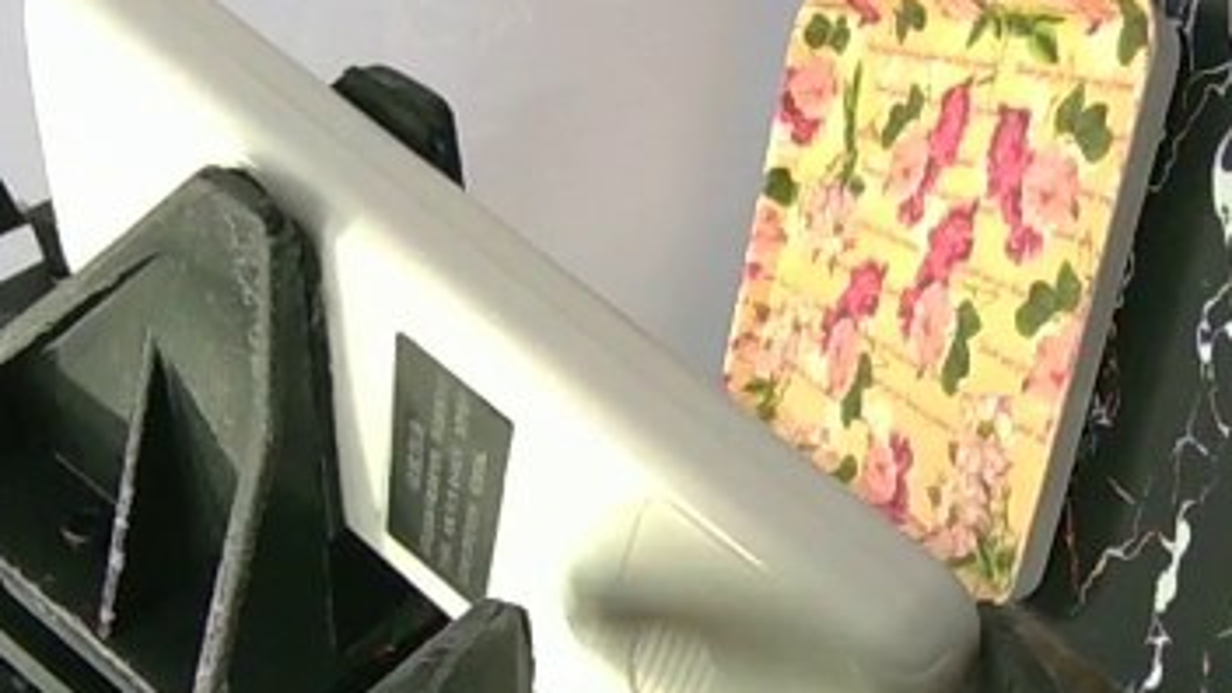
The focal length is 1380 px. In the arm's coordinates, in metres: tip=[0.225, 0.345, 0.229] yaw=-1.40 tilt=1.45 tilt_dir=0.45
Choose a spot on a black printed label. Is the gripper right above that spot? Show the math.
Black printed label: at (449, 432)
Going straight down, the gripper lands at: (753, 641)
Offset right in the picture ≈ -0.003 m
Offset up in the picture ≈ 0.021 m
Picture right, in the arm's axes = (cos(yaw), sin(yaw)) = (cos(-1.40), sin(-1.40)) = (0.170, -0.985)
Picture up, in the arm's axes = (-sin(yaw), cos(yaw)) = (0.985, 0.170)
Move = offset right × picture right + offset up × picture up = -0.003 × (0.170, -0.985) + 0.021 × (0.985, 0.170) = (0.020, 0.007) m
Goal = tip + move = (0.225, 0.345) + (0.020, 0.007) = (0.245, 0.352) m
Length of the move = √(0.020² + 0.007²) = 0.021 m
Lined up (within 0.02 m)? 0.021 ≥ 0.02, so no
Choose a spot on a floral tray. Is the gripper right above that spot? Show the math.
Floral tray: at (971, 124)
Going straight down, the gripper lands at: (753, 641)
Offset right in the picture ≈ -0.239 m, ignoring height (the point only appears right of the landing spot because of the viewpoint)
Offset up in the picture ≈ 0.285 m
Picture right, in the arm's axes = (cos(yaw), sin(yaw)) = (cos(-1.40), sin(-1.40)) = (0.170, -0.985)
Picture up, in the arm's axes = (-sin(yaw), cos(yaw)) = (0.985, 0.170)
Move = offset right × picture right + offset up × picture up = -0.239 × (0.170, -0.985) + 0.285 × (0.985, 0.170) = (0.240, 0.284) m
Goal = tip + move = (0.225, 0.345) + (0.240, 0.284) = (0.465, 0.629) m
Length of the move = √(0.240² + 0.284²) = 0.372 m
Lined up (within 0.02 m)? 0.372 ≥ 0.02, so no
